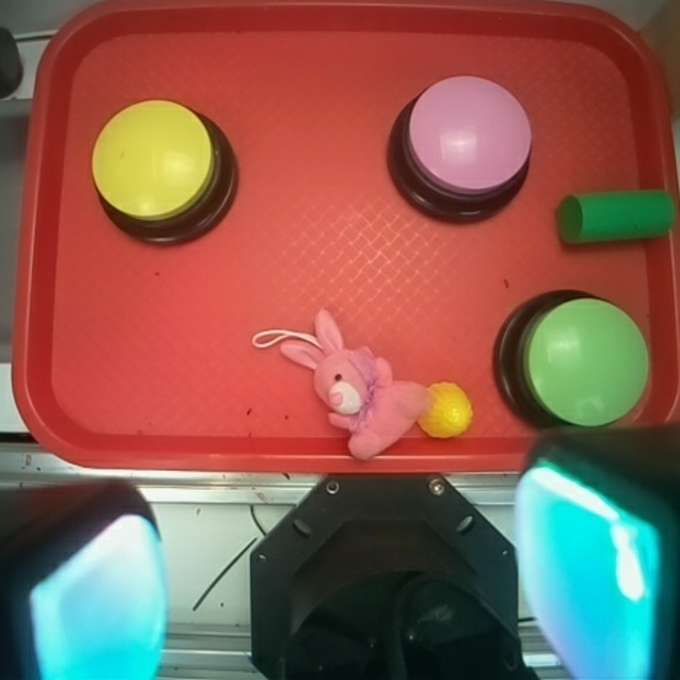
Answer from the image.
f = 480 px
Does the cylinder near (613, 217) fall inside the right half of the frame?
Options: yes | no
yes
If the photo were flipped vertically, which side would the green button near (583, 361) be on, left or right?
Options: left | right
right
